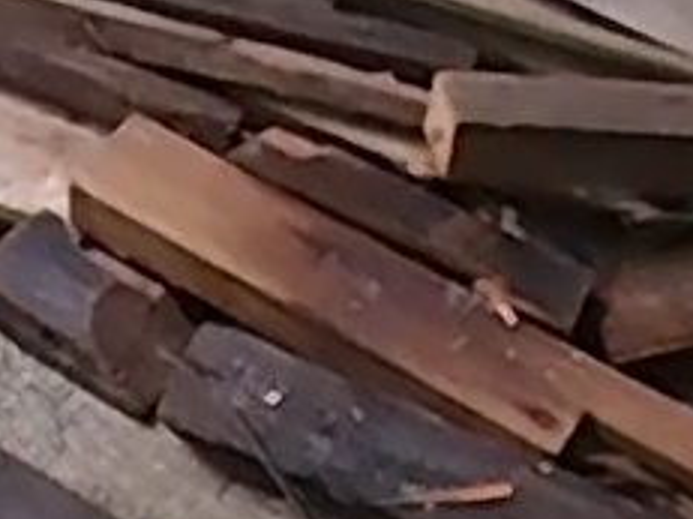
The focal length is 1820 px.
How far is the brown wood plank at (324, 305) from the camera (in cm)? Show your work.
Endpoints: (78, 159), (577, 428)
True span ≈ 29.0 cm
Span in pixels = √((577 − 78)² + (428 − 159)²) = 567 px
Distance = focal length × true span ÷ span in pixels = 1820 × 29.0 ÷ 567 = 93.1 cm
